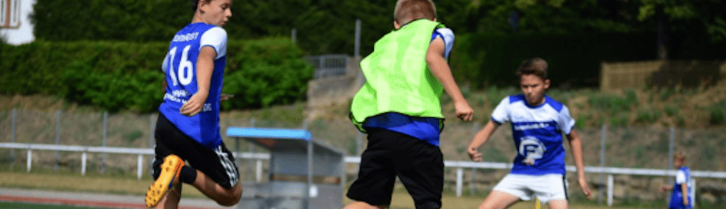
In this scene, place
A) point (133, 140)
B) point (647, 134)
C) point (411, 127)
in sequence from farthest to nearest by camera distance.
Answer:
1. point (133, 140)
2. point (647, 134)
3. point (411, 127)

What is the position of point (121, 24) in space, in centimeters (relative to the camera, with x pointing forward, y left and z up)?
(3795, 897, 297)

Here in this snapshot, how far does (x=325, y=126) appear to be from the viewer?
80.1 ft

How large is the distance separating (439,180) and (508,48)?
28945 mm

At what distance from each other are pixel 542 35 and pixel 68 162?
1603 cm

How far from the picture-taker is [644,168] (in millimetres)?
22326

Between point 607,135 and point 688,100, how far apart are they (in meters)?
5.07

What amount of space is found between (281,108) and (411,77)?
2625 cm

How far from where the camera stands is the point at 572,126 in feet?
26.2

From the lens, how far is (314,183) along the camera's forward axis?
12123mm

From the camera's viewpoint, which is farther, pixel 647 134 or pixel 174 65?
pixel 647 134

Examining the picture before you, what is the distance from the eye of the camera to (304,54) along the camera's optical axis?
121 feet

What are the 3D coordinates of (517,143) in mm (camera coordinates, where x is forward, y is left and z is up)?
(8135, -1225, -312)

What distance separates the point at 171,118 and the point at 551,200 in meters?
3.27

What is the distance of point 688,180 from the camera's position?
13525mm

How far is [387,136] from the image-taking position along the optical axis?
5.72 m

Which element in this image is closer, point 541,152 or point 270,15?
point 541,152

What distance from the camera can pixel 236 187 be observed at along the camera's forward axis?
21.0 ft

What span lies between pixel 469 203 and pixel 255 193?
820 cm

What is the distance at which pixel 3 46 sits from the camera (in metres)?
36.6

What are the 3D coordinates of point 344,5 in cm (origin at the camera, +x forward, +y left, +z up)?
(3891, 69, 374)

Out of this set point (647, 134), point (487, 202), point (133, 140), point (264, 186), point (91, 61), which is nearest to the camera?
point (487, 202)
